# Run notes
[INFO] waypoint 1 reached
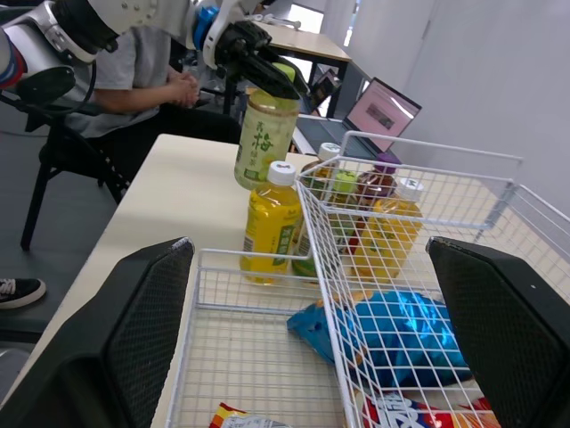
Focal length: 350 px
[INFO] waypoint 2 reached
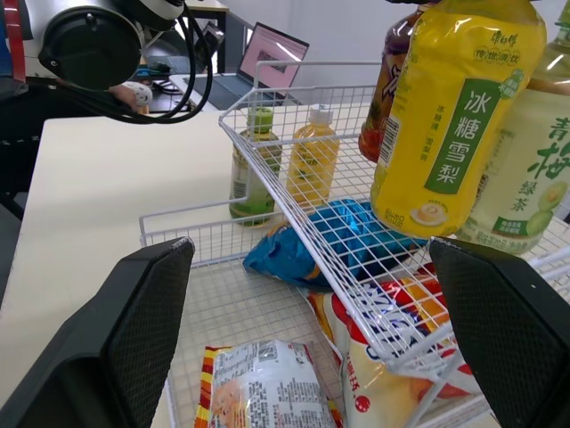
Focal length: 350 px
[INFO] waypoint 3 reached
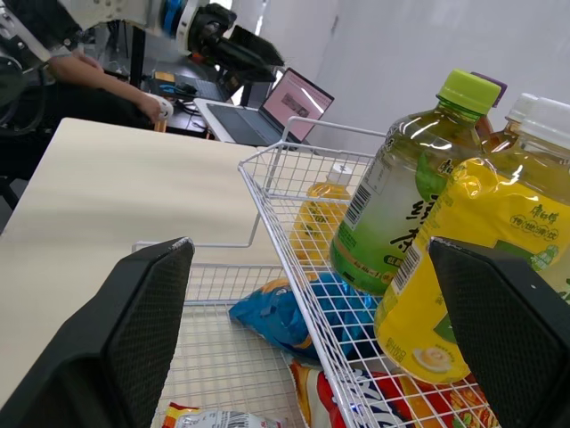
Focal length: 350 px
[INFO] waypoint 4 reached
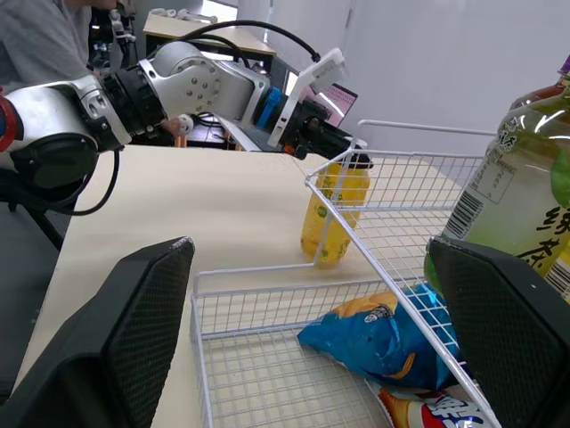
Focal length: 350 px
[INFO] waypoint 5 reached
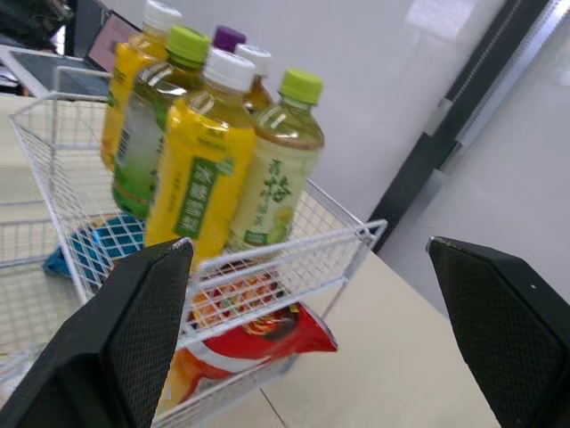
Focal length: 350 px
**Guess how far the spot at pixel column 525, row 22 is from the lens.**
59.7 cm.

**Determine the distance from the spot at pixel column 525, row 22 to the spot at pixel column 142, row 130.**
67.8 cm.

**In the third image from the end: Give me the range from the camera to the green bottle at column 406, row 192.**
20.7 cm.

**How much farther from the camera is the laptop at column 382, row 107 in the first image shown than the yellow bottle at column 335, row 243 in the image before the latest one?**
79.5 cm.

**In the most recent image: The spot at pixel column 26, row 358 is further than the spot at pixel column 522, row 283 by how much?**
24.0 cm.

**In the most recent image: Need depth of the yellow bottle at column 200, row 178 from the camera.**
23.1 cm.

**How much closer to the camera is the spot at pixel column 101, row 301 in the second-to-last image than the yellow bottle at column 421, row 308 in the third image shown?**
12.1 cm.

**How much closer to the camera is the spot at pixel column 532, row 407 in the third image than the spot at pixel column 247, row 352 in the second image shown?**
26.5 cm.

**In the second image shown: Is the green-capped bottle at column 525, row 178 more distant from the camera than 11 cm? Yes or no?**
Yes.

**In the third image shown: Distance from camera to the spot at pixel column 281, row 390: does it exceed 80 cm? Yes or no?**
No.

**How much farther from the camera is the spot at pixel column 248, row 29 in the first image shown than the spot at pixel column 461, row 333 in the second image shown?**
30.0 cm.

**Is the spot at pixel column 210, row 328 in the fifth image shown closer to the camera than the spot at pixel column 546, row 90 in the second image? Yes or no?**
No.

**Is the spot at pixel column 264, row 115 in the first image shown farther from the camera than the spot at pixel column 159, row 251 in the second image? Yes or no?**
Yes.

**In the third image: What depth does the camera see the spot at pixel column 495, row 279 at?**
7.2 cm.

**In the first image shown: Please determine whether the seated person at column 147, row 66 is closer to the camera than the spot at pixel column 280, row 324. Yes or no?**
No.

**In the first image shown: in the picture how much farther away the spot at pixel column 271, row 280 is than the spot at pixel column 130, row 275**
39.0 cm.

